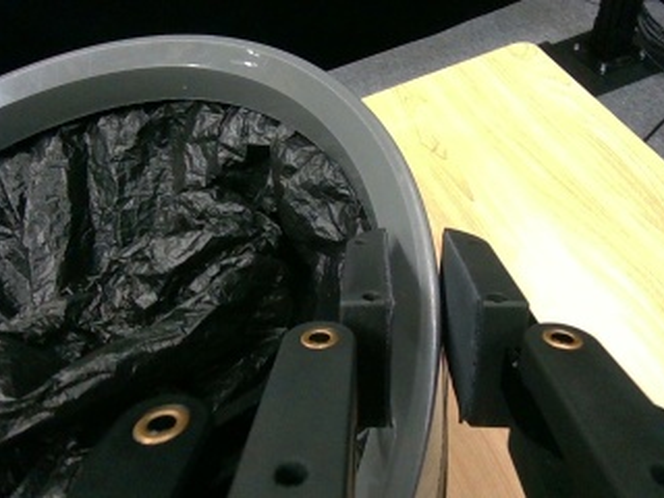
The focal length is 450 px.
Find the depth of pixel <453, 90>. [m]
I'd say 0.581 meters.

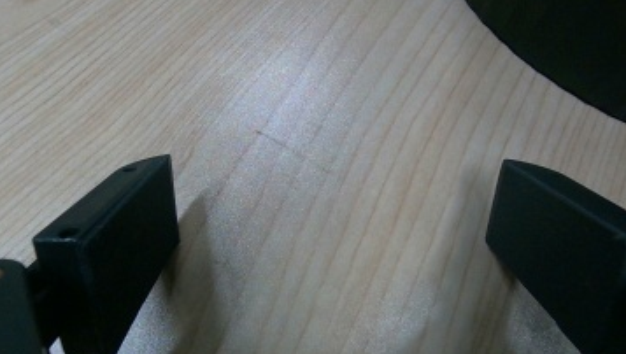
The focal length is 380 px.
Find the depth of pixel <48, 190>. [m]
I'd say 0.103 meters.

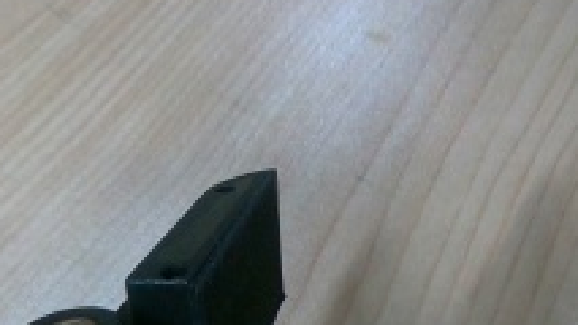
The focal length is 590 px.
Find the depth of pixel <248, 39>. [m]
I'd say 0.154 meters.

